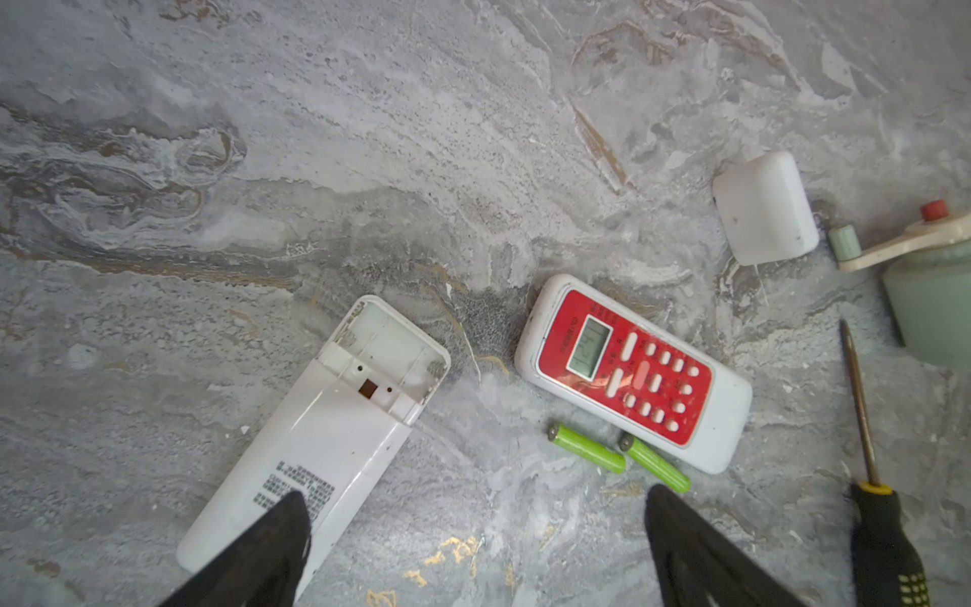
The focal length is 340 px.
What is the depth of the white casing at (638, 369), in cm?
16.8
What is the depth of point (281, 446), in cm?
14.3
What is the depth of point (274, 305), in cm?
15.9
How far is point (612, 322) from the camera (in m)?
0.173
